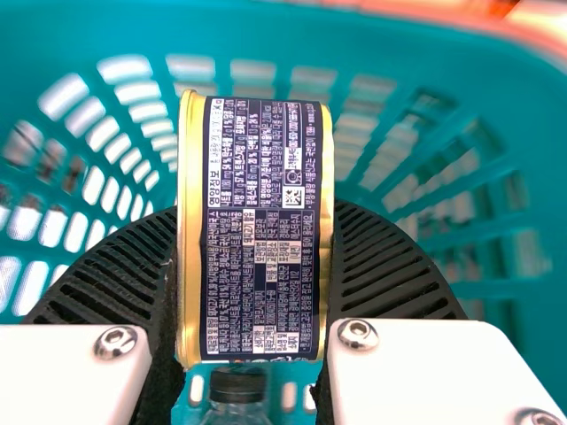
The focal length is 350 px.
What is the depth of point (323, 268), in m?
0.109
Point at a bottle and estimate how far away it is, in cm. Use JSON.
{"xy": [239, 384], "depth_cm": 22.7}
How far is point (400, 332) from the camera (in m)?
0.070
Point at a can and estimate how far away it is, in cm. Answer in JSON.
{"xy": [257, 168], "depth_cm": 10.7}
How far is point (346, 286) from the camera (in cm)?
9.0
